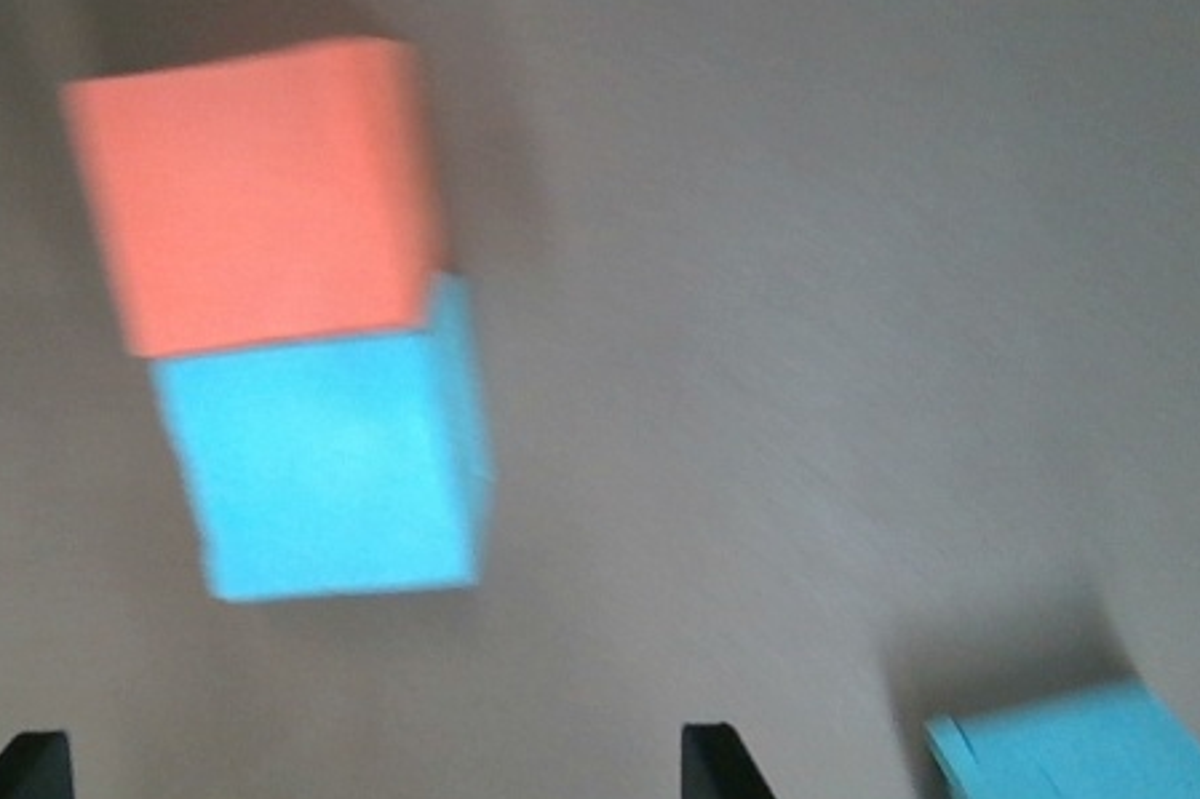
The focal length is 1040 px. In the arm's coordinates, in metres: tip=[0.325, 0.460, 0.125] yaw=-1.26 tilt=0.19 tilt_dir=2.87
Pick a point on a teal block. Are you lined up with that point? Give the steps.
Teal block: at (338, 471)
Where the gripper would land: (426, 553)
Gap right in the image ~ -0.019 m
Gap up in the image ~ 0.018 m
Image right, in the arm's axes = (cos(yaw), sin(yaw)) = (cos(-1.26), sin(-1.26)) = (0.306, -0.952)
Image up, in the arm's axes = (-sin(yaw), cos(yaw)) = (0.952, 0.306)
Move = gap right * image right + gap up * image up = -0.019 * (0.306, -0.952) + 0.018 * (0.952, 0.306) = (0.011, 0.024) m
New position = tip + move = (0.325, 0.460) + (0.011, 0.024) = (0.336, 0.484) m
Length of the move = sqrt(0.011**2 + 0.024**2) = 0.026 m
Lined up (within 0.02 m)? 0.026 >= 0.02, so no
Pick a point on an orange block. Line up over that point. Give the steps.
Orange block: at (260, 191)
Where the gripper would land: (426, 553)
Gap right in the image ~ -0.033 m
Gap up in the image ~ 0.078 m
Image right, in the arm's axes = (cos(yaw), sin(yaw)) = (cos(-1.26), sin(-1.26)) = (0.306, -0.952)
Image up, in the arm's axes = (-sin(yaw), cos(yaw)) = (0.952, 0.306)
Move = gap right * image right + gap up * image up = -0.033 * (0.306, -0.952) + 0.078 * (0.952, 0.306) = (0.064, 0.055) m
New position = tip + move = (0.325, 0.460) + (0.064, 0.055) = (0.389, 0.515) m
Length of the move = sqrt(0.064**2 + 0.055**2) = 0.084 m
Already lined up (within 0.02 m)? 0.084 >= 0.02, so no
